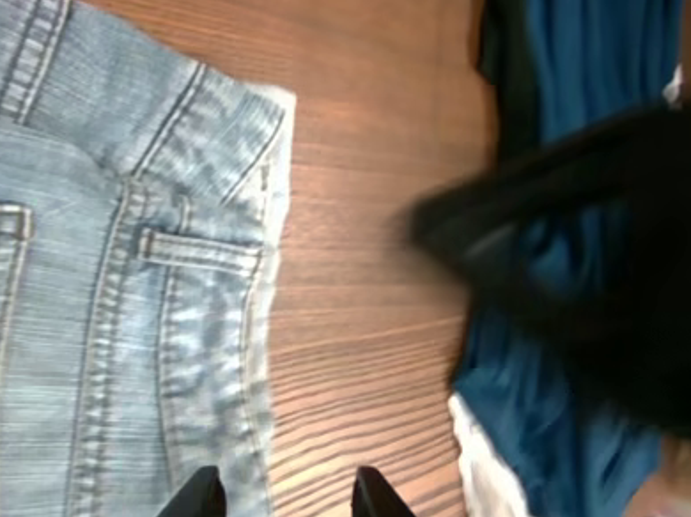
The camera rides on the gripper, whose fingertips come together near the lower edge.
<question>Test item: indicate whether the denim at (6, 176) is located left or right of the gripper.</question>
<answer>left</answer>
<question>Robot, how far up or down in your own frame do you need to shift to line up with the denim at (6, 176) (cm)?</question>
<answer>up by 1.7 cm</answer>
<question>Let me know the depth of the denim at (6, 176). I need it in cm.</question>
<answer>21.4 cm</answer>
